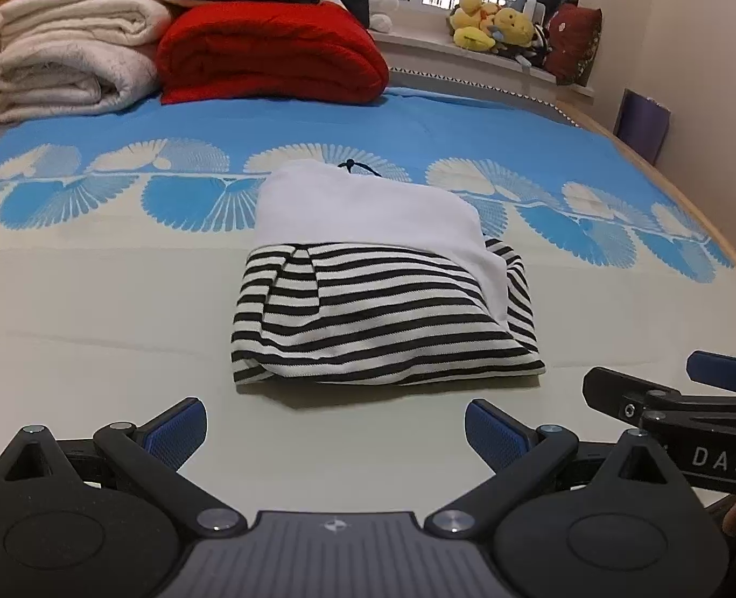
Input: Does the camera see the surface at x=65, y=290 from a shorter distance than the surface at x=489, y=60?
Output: yes
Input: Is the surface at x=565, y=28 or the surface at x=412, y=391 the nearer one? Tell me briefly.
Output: The surface at x=412, y=391 is closer.
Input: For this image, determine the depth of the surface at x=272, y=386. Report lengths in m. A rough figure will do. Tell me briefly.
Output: I'd say 0.31 m.
